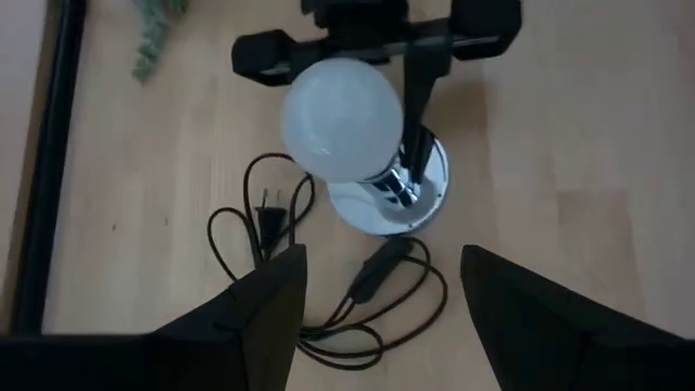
fingertip move to the white lightbulb - 1cm left, 4cm up, 7cm forward
